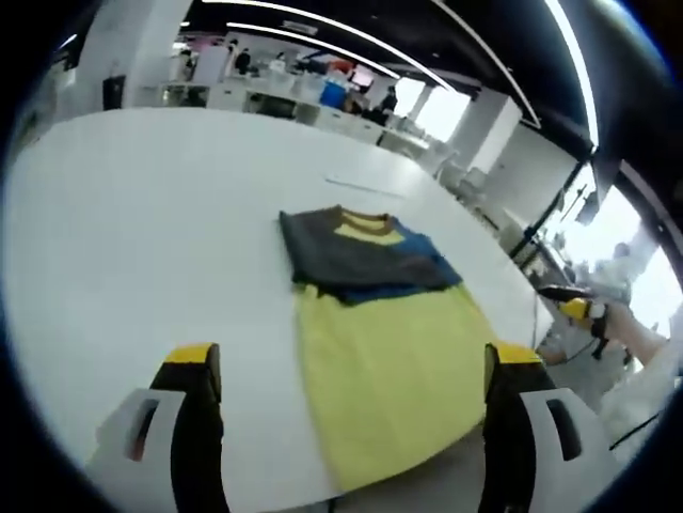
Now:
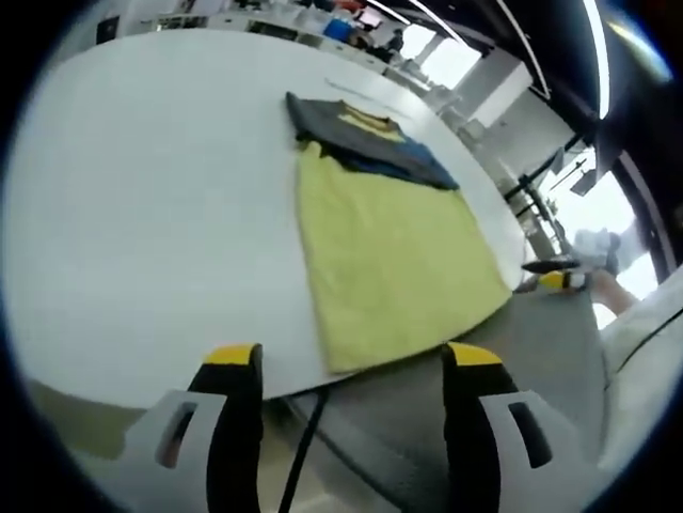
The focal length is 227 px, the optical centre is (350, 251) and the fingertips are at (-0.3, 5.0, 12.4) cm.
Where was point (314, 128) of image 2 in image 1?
[310, 266]
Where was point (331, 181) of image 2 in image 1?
[330, 323]
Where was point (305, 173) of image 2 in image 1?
[304, 321]
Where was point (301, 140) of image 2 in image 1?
[298, 282]
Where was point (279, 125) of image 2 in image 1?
[274, 254]
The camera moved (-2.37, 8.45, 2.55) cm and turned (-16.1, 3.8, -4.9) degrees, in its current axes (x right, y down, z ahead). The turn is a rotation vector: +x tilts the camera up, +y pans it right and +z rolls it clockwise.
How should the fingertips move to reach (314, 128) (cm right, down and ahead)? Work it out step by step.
In image 1: (310, 266)
Lens distortion: too large to triangulate
Estimated depth ≈ 24.8 cm
Right of the camera ≈ -4.5 cm
Down from the camera ≈ -15.1 cm
From the fingertips = (right, down, depth) - fingertips = (-4.5, -15.1, 24.8) - (-0.3, 5.0, 12.4) = (-4.2, -20.1, 12.4) cm
Between the fingers? no
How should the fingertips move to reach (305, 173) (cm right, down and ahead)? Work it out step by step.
In image 1: (304, 321)
Lens distortion: too large to triangulate
Estimated depth ≈ 21.7 cm
Right of the camera ≈ -4.5 cm
Down from the camera ≈ -7.9 cm
From the fingertips = (right, down, depth) - fingertips = (-4.5, -7.9, 21.7) - (-0.3, 5.0, 12.4) = (-4.2, -12.9, 9.3) cm
Between the fingers? no
